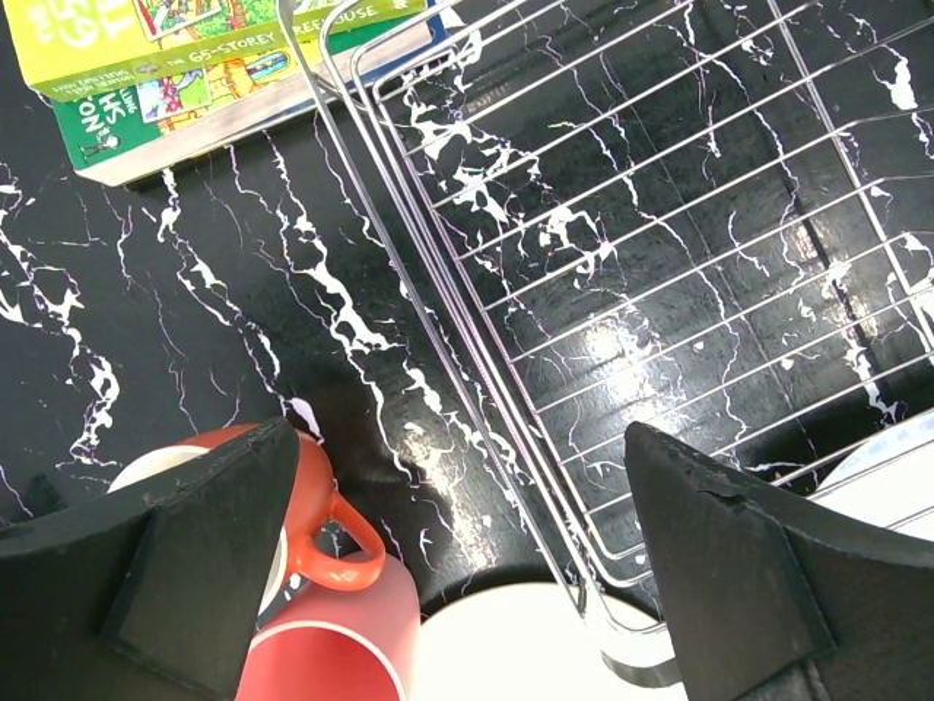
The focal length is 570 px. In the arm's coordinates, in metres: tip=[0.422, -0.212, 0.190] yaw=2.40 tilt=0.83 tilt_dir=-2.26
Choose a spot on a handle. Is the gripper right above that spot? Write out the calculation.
Handle: pixel (353, 523)
Spot straight below the gripper: (484, 378)
Gap right in the picture ≈ -0.066 m
Gap up in the picture ≈ -0.074 m
Picture right, in the arm's axes = (cos(yaw), sin(yaw)) = (cos(2.40), sin(2.40)) = (-0.737, 0.675)
Picture up, in the arm's axes = (-sin(yaw), cos(yaw)) = (-0.675, -0.737)
Move = gap right × picture right + gap up × picture up = -0.066 × (-0.737, 0.675) + (-0.074) × (-0.675, -0.737) = (0.099, 0.010) m
New position = tip + move = (0.422, -0.212) + (0.099, 0.010) = (0.521, -0.202) m
Distance to move = √(0.099² + 0.010²) = 0.100 m
Lined up (within 0.02 m)? 0.100 ≥ 0.02, so no
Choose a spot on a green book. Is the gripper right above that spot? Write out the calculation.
Green book: pixel (218, 59)
Spot straight below the gripper: (484, 378)
Gap right in the picture ≈ -0.133 m
Gap up in the picture ≈ 0.160 m
Picture right, in the arm's axes = (cos(yaw), sin(yaw)) = (cos(2.40), sin(2.40)) = (-0.737, 0.675)
Picture up, in the arm's axes = (-sin(yaw), cos(yaw)) = (-0.675, -0.737)
Move = gap right × picture right + gap up × picture up = -0.133 × (-0.737, 0.675) + 0.160 × (-0.675, -0.737) = (-0.010, -0.208) m
New position = tip + move = (0.422, -0.212) + (-0.010, -0.208) = (0.412, -0.420) m
Distance to move = √((-0.010)² + (-0.208)²) = 0.208 m
Lined up (within 0.02 m)? 0.208 ≥ 0.02, so no
